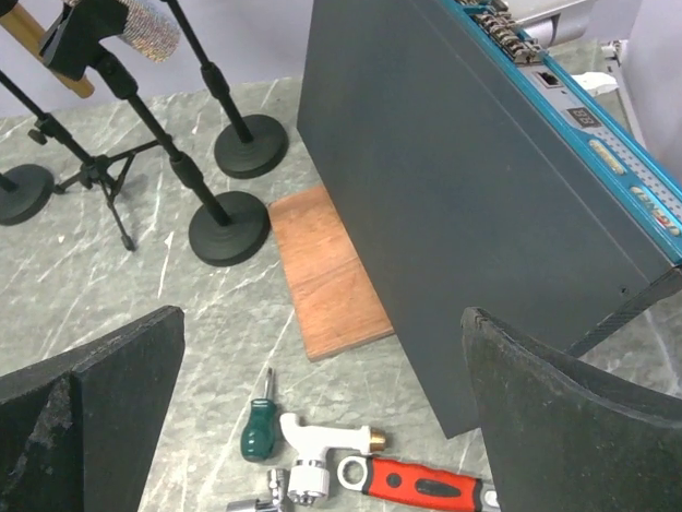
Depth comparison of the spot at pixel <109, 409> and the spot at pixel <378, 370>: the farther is the spot at pixel <378, 370>.
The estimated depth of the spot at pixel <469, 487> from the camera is 428 mm.
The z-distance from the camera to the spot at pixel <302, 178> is 648 mm.
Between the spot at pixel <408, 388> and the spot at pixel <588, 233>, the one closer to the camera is the spot at pixel <588, 233>.
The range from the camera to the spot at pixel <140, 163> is 722 mm.
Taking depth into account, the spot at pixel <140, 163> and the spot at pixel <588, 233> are 659 mm apart.
